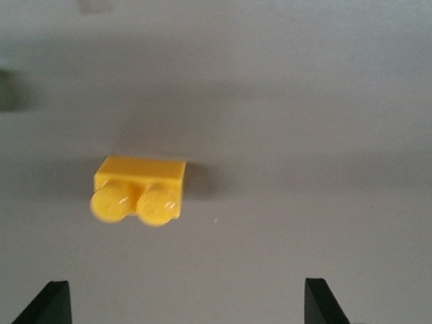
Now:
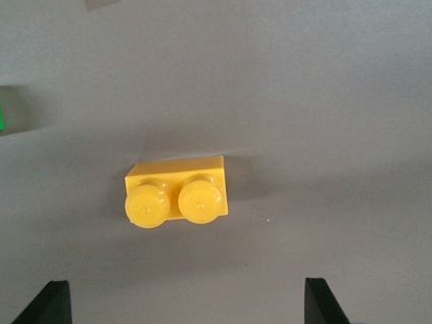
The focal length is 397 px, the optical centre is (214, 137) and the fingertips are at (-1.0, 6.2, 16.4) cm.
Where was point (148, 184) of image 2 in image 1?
[114, 185]
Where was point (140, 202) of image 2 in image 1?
[104, 201]
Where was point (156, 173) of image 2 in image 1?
[123, 173]
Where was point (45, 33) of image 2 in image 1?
[39, 27]
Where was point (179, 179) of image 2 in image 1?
[142, 183]
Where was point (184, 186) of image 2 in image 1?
[144, 192]
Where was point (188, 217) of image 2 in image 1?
[145, 218]
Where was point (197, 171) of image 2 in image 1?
[158, 178]
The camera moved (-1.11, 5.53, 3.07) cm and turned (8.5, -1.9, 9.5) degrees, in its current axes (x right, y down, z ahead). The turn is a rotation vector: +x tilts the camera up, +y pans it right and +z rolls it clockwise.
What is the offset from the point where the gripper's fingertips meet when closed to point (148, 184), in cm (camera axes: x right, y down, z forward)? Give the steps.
In image 1: (114, 185)
Lens distortion: small
With the camera's turn undone = (114, 185) rotated by (-8.5, 1.9, -9.5) degrees = (139, 261)
Disparity in y = 261 − 184 = 77 px
Pixels from centre = 261 − 137 = 124 px
Depth = (focal length × move down − pixels from centre × move ahead) / disparity = (397 × 5.53 − 124 × 3.07) / 77 = (2195.41 − 380.68) / 77 = 1814.73 / 77 = 23.6 cm
Right of the camera = (x − centre x) × depth / focal length = (148 − 214) × 23.6 / 397 = -3.9 cm
Down from the camera = (y − centre y) × depth / focal length = (184 − 137) × 23.6 / 397 = 2.8 cm
From the fingertips = (right, down, depth) − fingertips = (-3.9, 2.8, 23.6) − (-1.0, 6.2, 16.4) = (-2.9, -3.4, 7.2) cm
Between the fingers? no
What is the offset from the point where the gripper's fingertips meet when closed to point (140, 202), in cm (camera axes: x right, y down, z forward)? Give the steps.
In image 1: (104, 201)
Lens distortion: small
With the camera's turn undone = (104, 201) rotated by (-8.5, 1.9, -9.5) degrees = (131, 279)
Disparity in y = 279 − 202 = 77 px
Pixels from centre = 279 − 137 = 142 px
Depth = (focal length × move down − pixels from centre × move ahead) / disparity = (397 × 5.53 − 142 × 3.07) / 77 = (2195.41 − 435.94) / 77 = 1759.47 / 77 = 22.9 cm
Right of the camera = (x − centre x) × depth / focal length = (140 − 214) × 22.9 / 397 = -4.3 cm
Down from the camera = (y − centre y) × depth / focal length = (202 − 137) × 22.9 / 397 = 3.7 cm
From the fingertips = (right, down, depth) − fingertips = (-4.3, 3.7, 22.9) − (-1.0, 6.2, 16.4) = (-3.3, -2.5, 6.5) cm
Between the fingers? no
